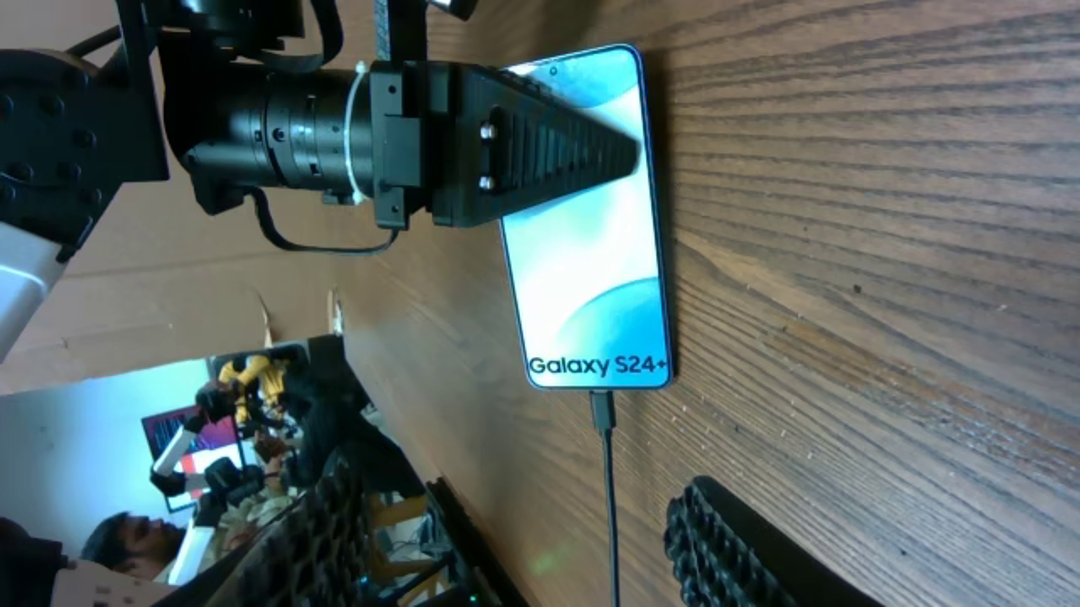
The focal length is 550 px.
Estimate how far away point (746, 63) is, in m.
0.21
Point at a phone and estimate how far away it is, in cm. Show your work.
Location: (583, 238)
Opposite edges: (501, 229), (657, 214)
Size in pixels = √((657 - 501)² + (229 - 214)²) = 157 px
True size ≈ 7.5 cm
Depth = focal length · true size / size in pixels = 550 · 7.5 / 157 = 26.3 cm
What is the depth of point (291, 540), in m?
0.07
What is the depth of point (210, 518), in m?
1.39
